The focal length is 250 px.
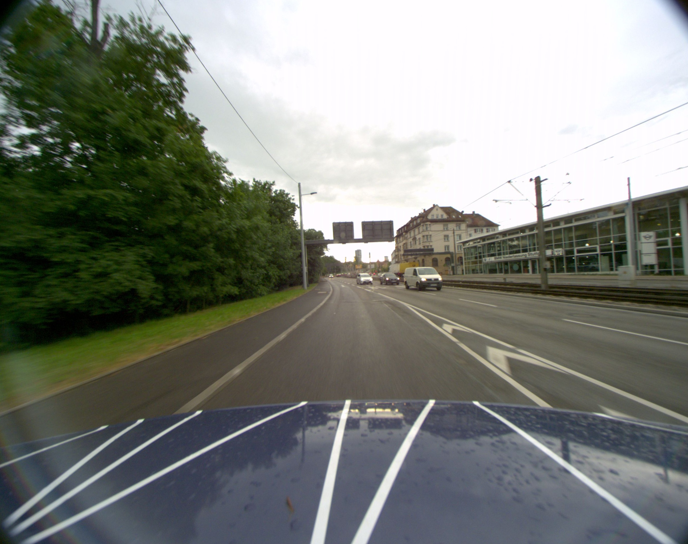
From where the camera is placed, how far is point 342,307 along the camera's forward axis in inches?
478

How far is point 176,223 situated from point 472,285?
21858 millimetres

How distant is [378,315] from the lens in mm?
9553

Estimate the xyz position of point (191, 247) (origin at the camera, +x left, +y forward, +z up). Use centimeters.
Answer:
(699, 1164, 112)

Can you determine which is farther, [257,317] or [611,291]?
[611,291]

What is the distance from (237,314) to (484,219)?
8492cm

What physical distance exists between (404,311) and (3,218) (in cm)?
1330

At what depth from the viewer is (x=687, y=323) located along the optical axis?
6.54 metres

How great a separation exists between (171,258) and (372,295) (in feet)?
37.8

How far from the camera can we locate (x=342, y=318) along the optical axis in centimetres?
932

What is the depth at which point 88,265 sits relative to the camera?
8.34 metres

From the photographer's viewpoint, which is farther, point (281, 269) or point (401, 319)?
point (281, 269)

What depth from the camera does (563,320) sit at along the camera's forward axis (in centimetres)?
749

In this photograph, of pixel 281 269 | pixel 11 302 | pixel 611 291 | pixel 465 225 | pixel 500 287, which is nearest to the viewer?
pixel 11 302

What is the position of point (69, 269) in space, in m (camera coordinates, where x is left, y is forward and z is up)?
(8.69, 8.06, 0.07)

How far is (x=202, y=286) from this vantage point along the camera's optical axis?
527 inches

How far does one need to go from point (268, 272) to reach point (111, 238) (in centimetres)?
1142

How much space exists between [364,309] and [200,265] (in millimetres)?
7804

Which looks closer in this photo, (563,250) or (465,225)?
(563,250)

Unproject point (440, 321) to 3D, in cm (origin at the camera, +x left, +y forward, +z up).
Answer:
(-310, 787, -159)

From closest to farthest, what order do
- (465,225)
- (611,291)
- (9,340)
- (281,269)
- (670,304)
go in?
(9,340) → (670,304) → (611,291) → (281,269) → (465,225)

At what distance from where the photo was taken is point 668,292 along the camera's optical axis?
1126 centimetres

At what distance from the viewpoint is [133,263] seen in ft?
27.9
